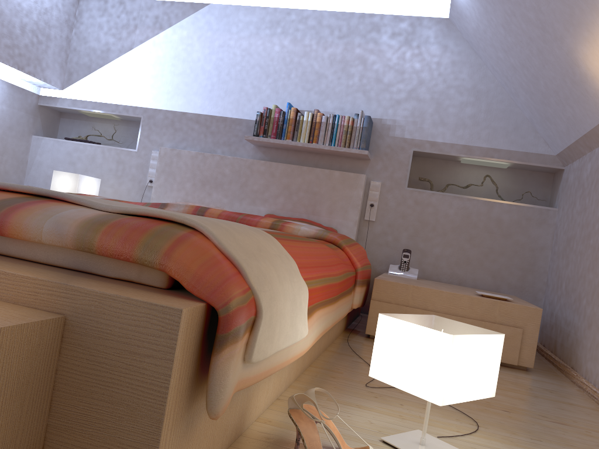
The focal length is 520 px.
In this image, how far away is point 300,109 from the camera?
3.96 meters

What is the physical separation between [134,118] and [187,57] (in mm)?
732

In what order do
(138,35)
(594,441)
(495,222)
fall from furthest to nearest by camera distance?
(138,35) > (495,222) > (594,441)

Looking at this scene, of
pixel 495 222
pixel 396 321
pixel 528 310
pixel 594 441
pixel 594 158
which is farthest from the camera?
pixel 495 222

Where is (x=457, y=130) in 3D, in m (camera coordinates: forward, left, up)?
(3.68, -1.12, 0.67)

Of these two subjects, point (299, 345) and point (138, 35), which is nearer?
point (299, 345)

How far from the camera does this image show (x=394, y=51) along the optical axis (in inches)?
150

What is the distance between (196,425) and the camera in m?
0.97

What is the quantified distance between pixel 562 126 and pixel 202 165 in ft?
8.20

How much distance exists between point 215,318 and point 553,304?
9.43 ft

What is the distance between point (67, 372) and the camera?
0.87 metres

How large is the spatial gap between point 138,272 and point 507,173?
136 inches

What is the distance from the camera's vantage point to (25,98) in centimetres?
436

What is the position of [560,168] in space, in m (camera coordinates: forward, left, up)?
(3.52, -1.77, 0.38)

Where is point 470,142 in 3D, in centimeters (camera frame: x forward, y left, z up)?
(366, -120, 58)

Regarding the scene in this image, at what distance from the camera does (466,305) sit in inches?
107

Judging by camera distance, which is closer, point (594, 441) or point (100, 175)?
point (594, 441)

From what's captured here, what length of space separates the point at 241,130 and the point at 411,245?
1573mm

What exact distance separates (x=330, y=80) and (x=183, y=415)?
3362 mm

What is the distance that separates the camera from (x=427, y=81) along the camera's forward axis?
12.3ft

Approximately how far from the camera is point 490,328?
2670 mm

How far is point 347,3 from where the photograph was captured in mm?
3915

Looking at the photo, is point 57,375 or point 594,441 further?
point 594,441
